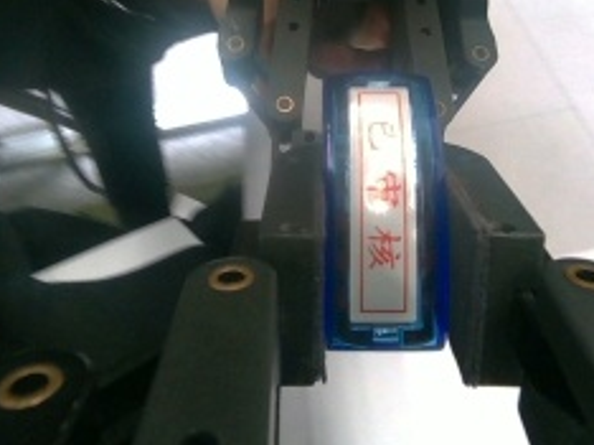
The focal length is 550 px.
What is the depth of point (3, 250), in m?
0.320
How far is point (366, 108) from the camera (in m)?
0.096
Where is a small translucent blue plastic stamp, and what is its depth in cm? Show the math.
Position in the image: (384, 242)
Edges: (387, 75), (387, 347)
Span in pixels = 347 - 75 = 272 px
Physical span ~ 4.6 cm
Depth = focal length * physical span / span in pixels = 550 * 4.6 / 272 = 9.3 cm
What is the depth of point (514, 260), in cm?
7.4
